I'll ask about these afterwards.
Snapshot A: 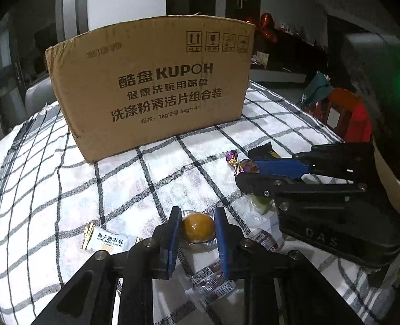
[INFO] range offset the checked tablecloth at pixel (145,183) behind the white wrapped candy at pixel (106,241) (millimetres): 55
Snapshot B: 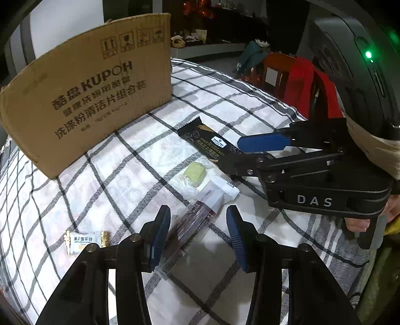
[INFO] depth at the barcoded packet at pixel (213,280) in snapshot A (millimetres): 88
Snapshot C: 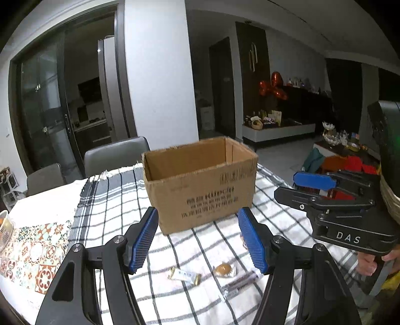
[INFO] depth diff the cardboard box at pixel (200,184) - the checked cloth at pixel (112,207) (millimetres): -139
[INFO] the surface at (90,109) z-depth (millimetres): 2772
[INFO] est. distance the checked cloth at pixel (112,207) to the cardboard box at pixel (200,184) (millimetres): 321
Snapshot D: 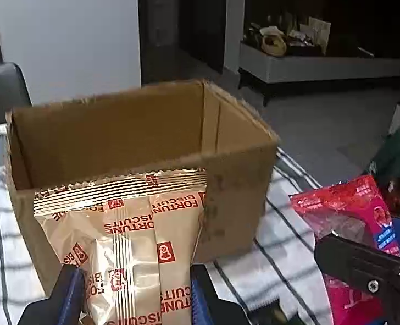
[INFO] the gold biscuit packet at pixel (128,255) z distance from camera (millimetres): 114
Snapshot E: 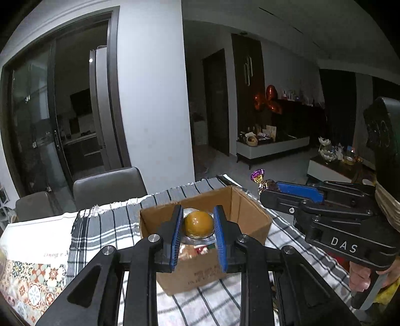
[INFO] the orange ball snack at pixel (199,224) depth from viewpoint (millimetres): 111
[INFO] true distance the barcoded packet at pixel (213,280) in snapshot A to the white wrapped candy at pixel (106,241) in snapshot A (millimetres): 87
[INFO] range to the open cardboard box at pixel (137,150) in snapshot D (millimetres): 405
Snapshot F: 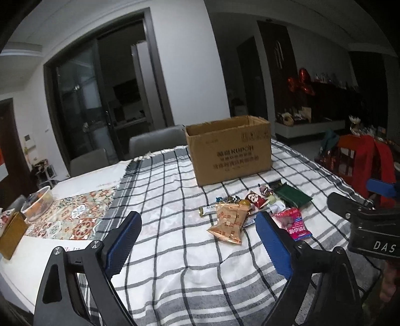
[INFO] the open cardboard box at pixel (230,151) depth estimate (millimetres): 395
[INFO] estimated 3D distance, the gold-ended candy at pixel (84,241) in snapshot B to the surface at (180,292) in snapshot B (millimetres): 101
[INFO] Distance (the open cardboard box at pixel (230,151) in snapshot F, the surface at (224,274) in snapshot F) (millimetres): 294
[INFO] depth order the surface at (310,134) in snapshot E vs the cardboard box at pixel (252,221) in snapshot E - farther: surface at (310,134) in snapshot E
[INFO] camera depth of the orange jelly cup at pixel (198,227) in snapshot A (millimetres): 110
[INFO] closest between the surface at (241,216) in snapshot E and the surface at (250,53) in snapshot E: surface at (241,216) in snapshot E
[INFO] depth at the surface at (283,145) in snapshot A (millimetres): 209
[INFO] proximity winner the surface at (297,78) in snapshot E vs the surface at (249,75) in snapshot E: surface at (249,75) in snapshot E
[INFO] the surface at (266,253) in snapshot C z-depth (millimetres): 66
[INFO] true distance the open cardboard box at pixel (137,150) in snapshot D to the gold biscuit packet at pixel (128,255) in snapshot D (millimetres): 299
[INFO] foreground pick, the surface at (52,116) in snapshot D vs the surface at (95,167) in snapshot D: surface at (52,116) in snapshot D
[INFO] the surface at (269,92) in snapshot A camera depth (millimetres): 350
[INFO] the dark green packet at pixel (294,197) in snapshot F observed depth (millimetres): 288
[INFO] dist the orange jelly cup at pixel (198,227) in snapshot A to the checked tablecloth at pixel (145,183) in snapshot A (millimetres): 78
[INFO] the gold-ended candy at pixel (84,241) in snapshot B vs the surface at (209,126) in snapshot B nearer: gold-ended candy at pixel (84,241) in snapshot B
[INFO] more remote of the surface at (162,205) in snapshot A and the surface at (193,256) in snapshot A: surface at (162,205) in snapshot A
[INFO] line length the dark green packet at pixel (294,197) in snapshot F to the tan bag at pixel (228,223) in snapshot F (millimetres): 164
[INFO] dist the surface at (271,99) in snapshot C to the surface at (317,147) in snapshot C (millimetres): 1269
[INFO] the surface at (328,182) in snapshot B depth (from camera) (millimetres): 57
